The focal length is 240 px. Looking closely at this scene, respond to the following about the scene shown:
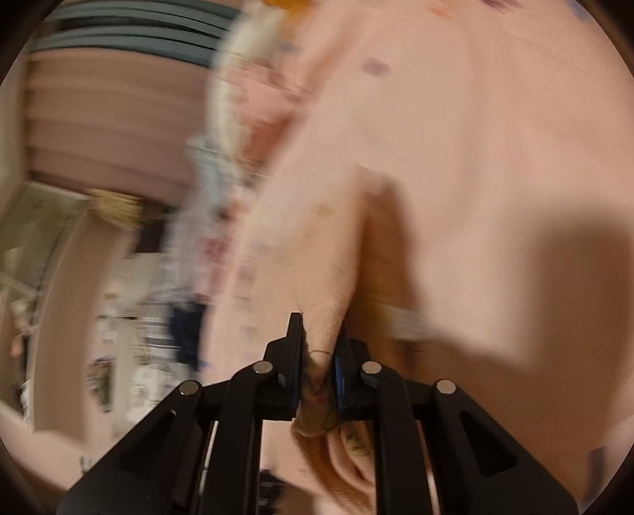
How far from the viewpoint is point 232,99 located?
1.146ft

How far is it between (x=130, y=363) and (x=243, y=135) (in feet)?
4.018

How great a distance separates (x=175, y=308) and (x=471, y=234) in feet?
3.092

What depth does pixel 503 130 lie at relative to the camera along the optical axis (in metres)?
0.092

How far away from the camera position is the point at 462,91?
0.378ft

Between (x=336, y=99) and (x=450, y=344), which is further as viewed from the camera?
(x=336, y=99)

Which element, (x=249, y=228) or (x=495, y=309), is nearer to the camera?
(x=495, y=309)

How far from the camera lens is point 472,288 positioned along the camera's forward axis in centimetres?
10.5

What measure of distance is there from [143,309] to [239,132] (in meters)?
1.023

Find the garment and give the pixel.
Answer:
[333,253]

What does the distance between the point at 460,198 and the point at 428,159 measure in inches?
1.60

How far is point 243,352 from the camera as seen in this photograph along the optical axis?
0.381 meters

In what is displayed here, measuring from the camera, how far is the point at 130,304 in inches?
42.83

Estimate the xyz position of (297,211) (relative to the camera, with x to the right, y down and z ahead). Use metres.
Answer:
(-0.026, -0.060, 0.303)

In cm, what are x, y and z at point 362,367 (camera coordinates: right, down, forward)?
(1.5, 3.7, 7.6)

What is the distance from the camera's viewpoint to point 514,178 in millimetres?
89

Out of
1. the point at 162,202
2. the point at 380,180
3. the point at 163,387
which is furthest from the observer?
the point at 162,202

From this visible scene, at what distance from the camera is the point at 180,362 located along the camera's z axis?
71.2 cm
